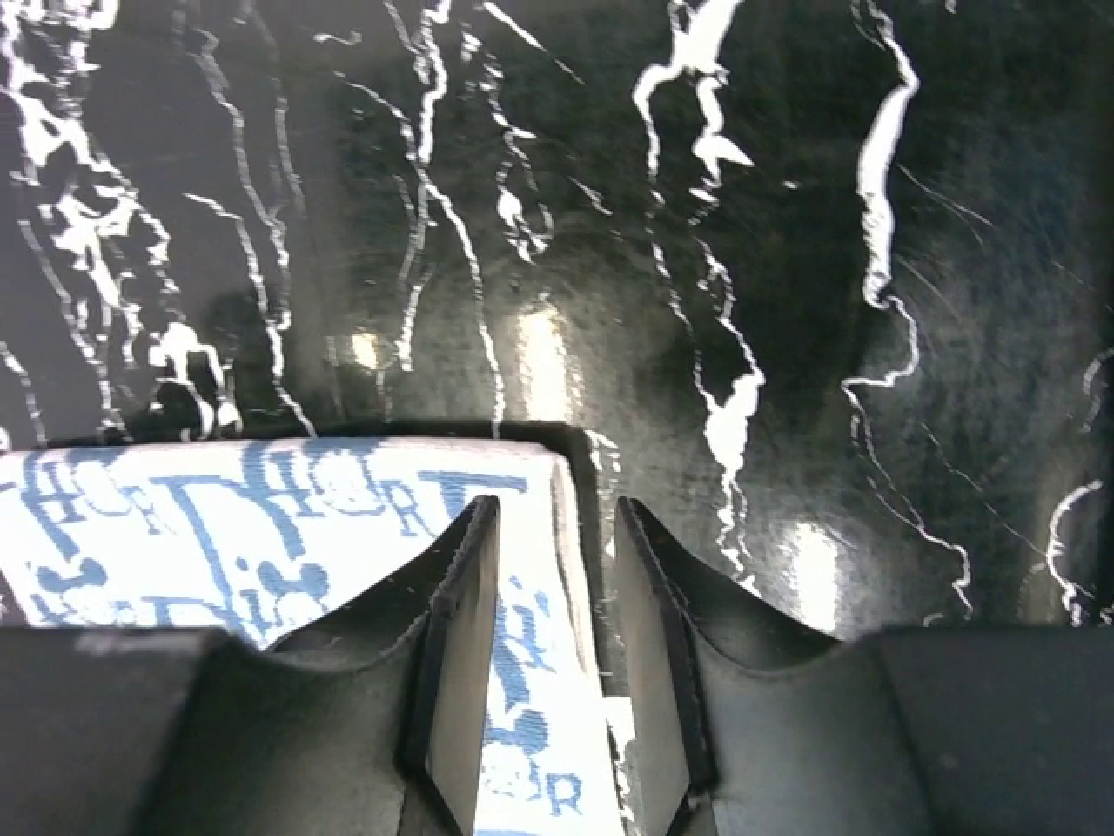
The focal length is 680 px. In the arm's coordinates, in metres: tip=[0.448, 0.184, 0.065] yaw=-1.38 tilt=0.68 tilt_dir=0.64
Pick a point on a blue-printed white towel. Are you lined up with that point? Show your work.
Blue-printed white towel: at (249, 539)
Going straight down, the gripper lands at: (619, 446)
Gap right in the image ≈ -0.132 m
Gap up in the image ≈ -0.045 m
Image right, in the arm's axes = (cos(yaw), sin(yaw)) = (cos(-1.38), sin(-1.38)) = (0.190, -0.982)
Image up, in the arm's axes = (-sin(yaw), cos(yaw)) = (0.982, 0.190)
Move = gap right * image right + gap up * image up = -0.132 * (0.190, -0.982) + (-0.045) * (0.982, 0.190) = (-0.069, 0.121) m
New position = tip + move = (0.448, 0.184) + (-0.069, 0.121) = (0.379, 0.305) m
Length of the move = sqrt((-0.069)^2 + 0.121^2) = 0.139 m
Lined up (within 0.02 m)? 0.139 >= 0.02, so no
